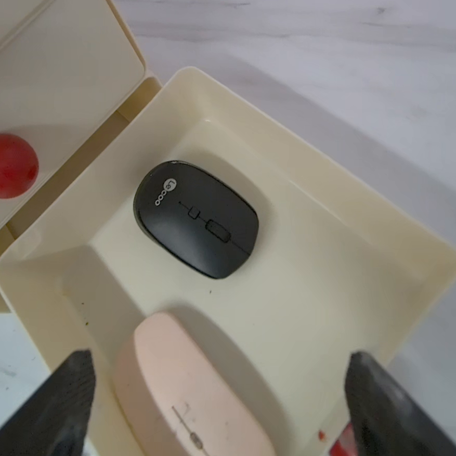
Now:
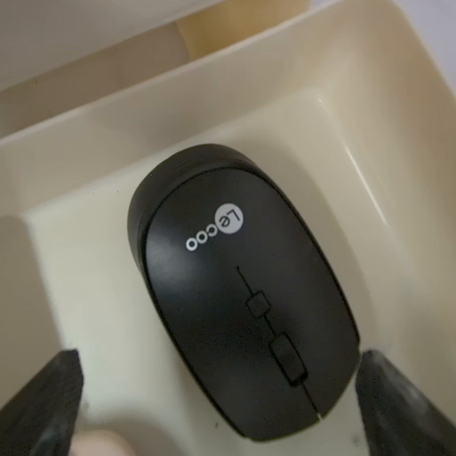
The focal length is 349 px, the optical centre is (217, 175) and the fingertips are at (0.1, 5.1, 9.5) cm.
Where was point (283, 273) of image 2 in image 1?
[203, 195]
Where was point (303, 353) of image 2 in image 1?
[224, 225]
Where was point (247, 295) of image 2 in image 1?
[187, 211]
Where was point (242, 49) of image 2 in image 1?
[145, 112]
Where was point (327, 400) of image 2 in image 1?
[249, 245]
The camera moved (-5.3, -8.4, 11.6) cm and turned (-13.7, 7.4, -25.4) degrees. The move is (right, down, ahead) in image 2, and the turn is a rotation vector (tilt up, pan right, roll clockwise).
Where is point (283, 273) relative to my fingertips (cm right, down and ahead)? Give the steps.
In image 1: (203, 195)
Lens distortion: small
With the camera's turn undone = (203, 195) rotated by (13.7, -7.4, 25.4) degrees = (169, 95)
Parallax in y = 95 - 273 = -178 px
Pixels from centre = 95 - 175 = -80 px
Depth = (focal length · move down - pixels from centre · move ahead) / parallax = (349 · (-8.4) - (-80) · 11.6) / (-178) = (-2931.6 - (-928)) / (-178) = -2003.6 / (-178) = 11.3 cm
Right of the camera ≈ 2.1 cm
Down from the camera ≈ 2.9 cm
From the fingertips = (right, down, depth) - fingertips = (2.1, 2.9, 11.3) - (0.1, 5.1, 9.5) = (2.0, -2.2, 1.8) cm
Would closing now pinch that exact spot? no
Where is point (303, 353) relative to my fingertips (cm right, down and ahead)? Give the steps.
In image 1: (224, 225)
Lens distortion: small
With the camera's turn undone = (224, 225) rotated by (13.7, -7.4, 25.4) degrees = (176, 132)
Parallax in y = 132 - 353 = -221 px
Pixels from centre = 132 - 175 = -43 px
Depth = (focal length · move down - pixels from centre · move ahead) / parallax = (349 · (-8.4) - (-43) · 11.6) / (-221) = (-2931.6 - (-498.8)) / (-221) = -2432.8 / (-221) = 11.0 cm
Right of the camera ≈ 2.7 cm
Down from the camera ≈ 5.2 cm
From the fingertips = (right, down, depth) - fingertips = (2.7, 5.2, 11.0) - (0.1, 5.1, 9.5) = (2.6, 0.1, 1.5) cm
Would closing now pinch that exact spot? maybe
